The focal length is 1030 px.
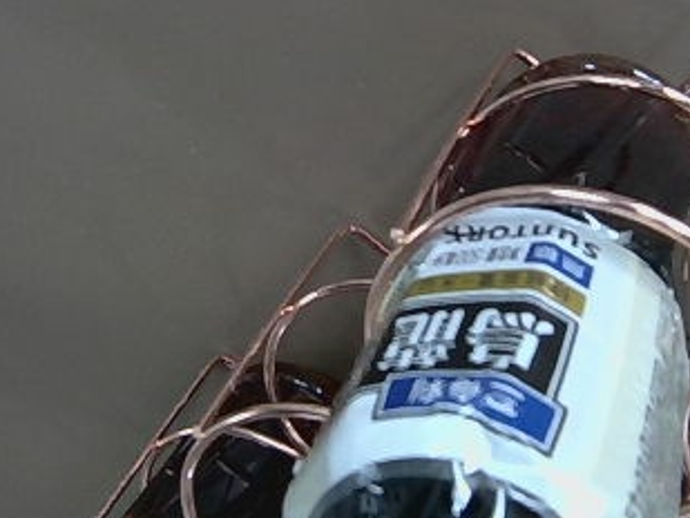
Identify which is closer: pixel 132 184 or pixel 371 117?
pixel 371 117

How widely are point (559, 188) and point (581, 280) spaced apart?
26 millimetres

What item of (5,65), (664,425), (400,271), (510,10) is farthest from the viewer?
(5,65)

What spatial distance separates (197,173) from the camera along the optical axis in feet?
1.205

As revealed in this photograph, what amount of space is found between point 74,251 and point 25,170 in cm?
3.7

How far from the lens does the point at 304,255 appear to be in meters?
0.376

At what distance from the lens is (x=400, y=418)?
171 millimetres

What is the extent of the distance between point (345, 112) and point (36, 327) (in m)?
0.172

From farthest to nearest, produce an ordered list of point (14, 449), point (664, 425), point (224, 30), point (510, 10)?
point (14, 449), point (224, 30), point (510, 10), point (664, 425)

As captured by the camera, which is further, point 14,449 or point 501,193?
point 14,449

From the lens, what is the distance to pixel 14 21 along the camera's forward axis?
352mm

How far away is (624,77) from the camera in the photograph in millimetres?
262

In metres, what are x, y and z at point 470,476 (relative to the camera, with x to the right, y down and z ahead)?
(0.020, 0.035, 0.169)

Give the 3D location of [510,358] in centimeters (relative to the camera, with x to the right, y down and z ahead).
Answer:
(2.9, 1.8, 18.7)

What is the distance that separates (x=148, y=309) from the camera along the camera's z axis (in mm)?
408

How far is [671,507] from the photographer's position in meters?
0.187

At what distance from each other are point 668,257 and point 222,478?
167mm

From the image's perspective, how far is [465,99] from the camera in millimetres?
328

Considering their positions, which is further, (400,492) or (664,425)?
(664,425)

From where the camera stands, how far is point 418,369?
0.186 metres

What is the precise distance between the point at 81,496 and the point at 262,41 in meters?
0.246

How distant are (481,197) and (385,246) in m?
0.136

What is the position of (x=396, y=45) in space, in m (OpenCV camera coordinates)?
(0.016, -0.068, 0.324)
